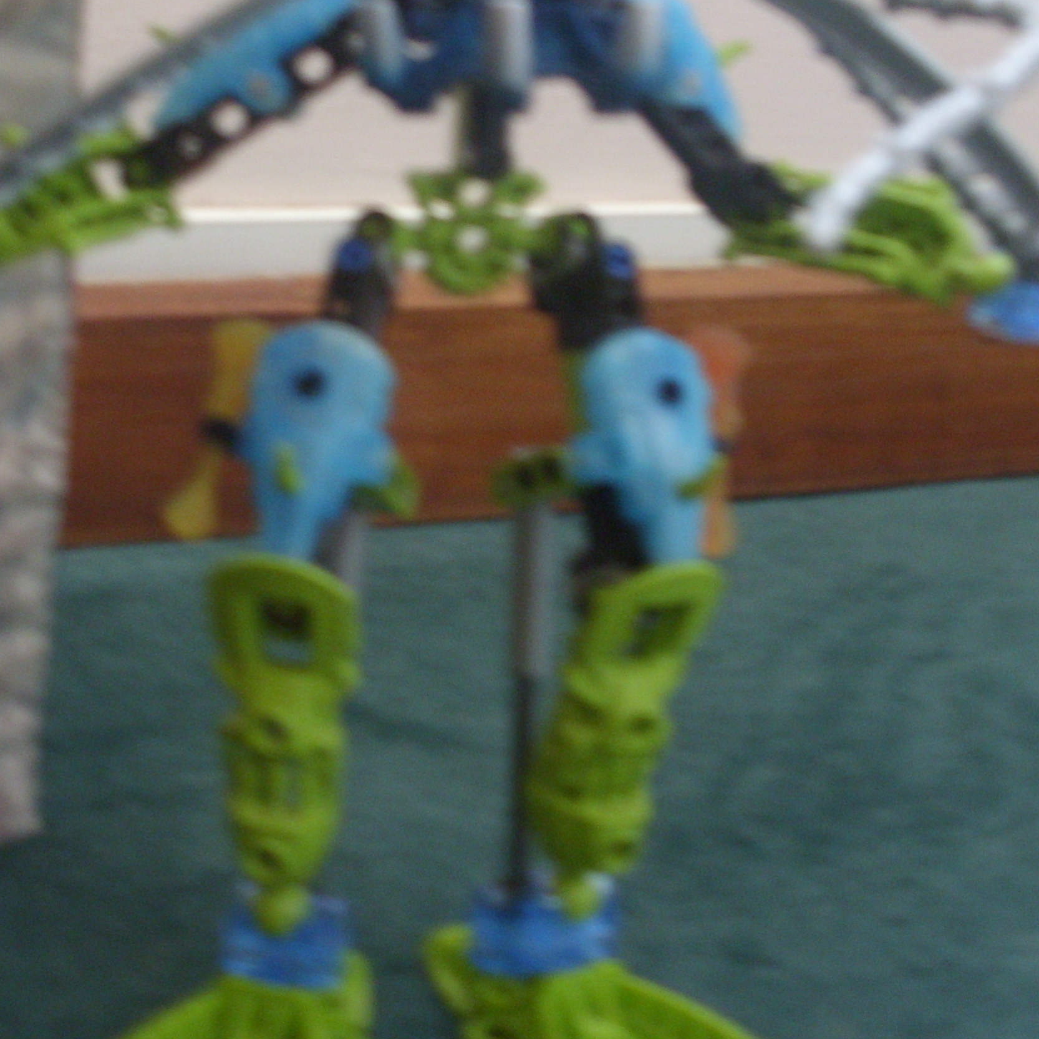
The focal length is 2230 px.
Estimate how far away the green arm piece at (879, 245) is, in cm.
36.6
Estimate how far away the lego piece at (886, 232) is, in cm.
36.6
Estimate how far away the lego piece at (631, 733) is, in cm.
37.7
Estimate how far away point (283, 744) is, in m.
0.368
